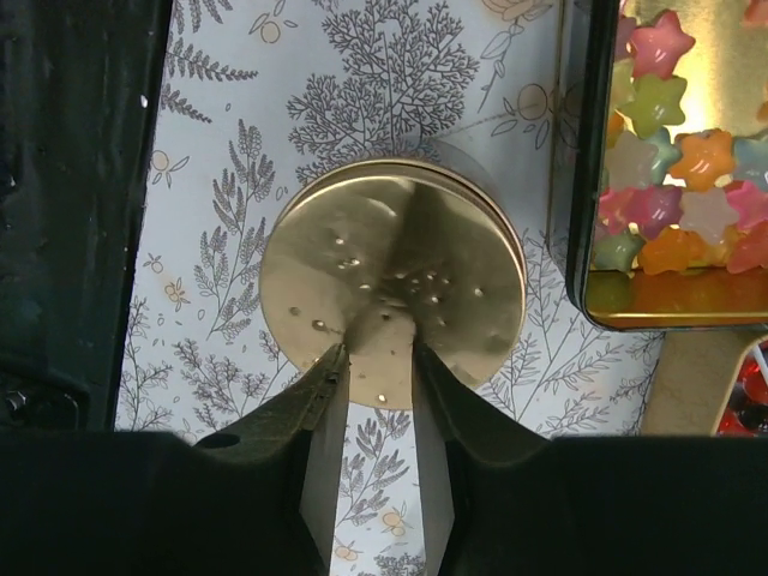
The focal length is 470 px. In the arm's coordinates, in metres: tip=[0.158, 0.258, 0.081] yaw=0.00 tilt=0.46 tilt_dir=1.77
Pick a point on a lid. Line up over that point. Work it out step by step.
Lid: pixel (396, 269)
Spot straight below the gripper: (380, 350)
Error right in the picture ≈ 0.004 m
Error up in the picture ≈ 0.029 m
Picture right, in the arm's axes = (cos(yaw), sin(yaw)) = (cos(0.00), sin(0.00)) = (1.000, 0.000)
Picture up, in the arm's axes = (-sin(yaw), cos(yaw)) = (0.000, 1.000)
Move = error right × picture right + error up × picture up = 0.004 × (1.000, 0.000) + 0.029 × (0.000, 1.000) = (0.004, 0.029) m
Target = tip + move = (0.158, 0.258) + (0.004, 0.029) = (0.162, 0.287) m
Distance to move = √(0.004² + 0.029²) = 0.029 m
Lined up before the move (within 0.02 m)? 0.029 ≥ 0.02, so no
